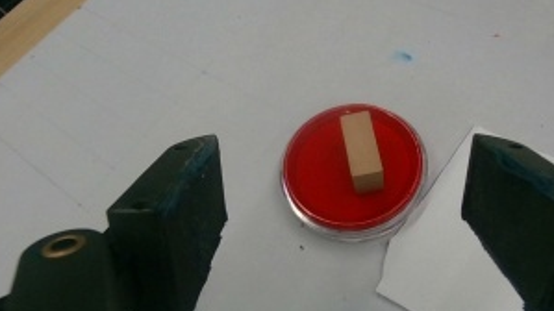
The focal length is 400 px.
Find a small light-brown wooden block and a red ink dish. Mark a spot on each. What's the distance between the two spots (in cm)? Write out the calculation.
Small light-brown wooden block: at (365, 169), depth ≈ 18.9 cm
Red ink dish: at (354, 217), depth ≈ 20.5 cm
Difference across the image ≈ 2.4 cm
Depth difference = 20.5 - 18.9 = 1.6 cm
Distance = √(difference across the image² + depth difference²) = √(2.4² + 1.6²) = 2.9 cm
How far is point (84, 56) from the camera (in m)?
0.308
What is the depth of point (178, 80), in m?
0.282
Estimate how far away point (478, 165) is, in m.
0.105
